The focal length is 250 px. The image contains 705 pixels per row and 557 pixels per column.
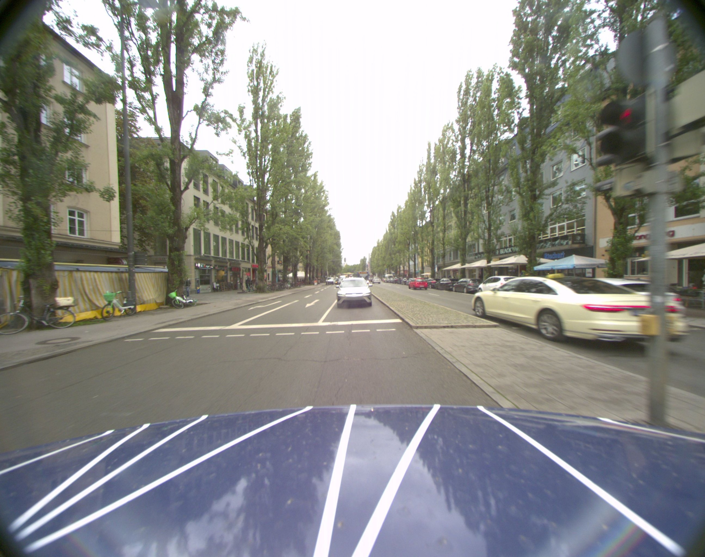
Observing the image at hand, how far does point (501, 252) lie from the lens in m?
33.6

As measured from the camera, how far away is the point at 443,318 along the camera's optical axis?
875 centimetres

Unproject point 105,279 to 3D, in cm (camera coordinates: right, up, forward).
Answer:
(-1111, 7, 1109)

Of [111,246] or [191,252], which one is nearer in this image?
[111,246]

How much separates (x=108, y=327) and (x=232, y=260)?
28.0 meters

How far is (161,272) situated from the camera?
14.5m

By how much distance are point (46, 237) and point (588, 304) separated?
15422 millimetres

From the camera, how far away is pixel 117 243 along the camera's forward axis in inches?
713

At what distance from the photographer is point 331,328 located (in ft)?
26.6

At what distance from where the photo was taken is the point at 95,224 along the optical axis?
16.6m

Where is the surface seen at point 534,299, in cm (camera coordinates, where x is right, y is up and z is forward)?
(461, -45, 631)

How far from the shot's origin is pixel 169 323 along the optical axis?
396 inches

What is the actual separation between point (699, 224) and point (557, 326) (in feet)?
65.0

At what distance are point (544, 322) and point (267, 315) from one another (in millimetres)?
10364

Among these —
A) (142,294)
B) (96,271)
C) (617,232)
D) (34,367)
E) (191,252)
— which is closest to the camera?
(34,367)

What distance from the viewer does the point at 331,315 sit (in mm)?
10894

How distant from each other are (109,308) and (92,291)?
155 cm

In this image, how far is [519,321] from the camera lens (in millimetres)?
6588

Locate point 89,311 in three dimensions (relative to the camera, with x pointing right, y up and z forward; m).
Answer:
(-10.86, -1.24, 10.17)

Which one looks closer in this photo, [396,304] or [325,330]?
[325,330]

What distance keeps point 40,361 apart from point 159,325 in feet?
13.2

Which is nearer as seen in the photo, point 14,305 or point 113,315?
point 14,305

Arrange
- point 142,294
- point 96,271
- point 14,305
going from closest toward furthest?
point 14,305
point 96,271
point 142,294
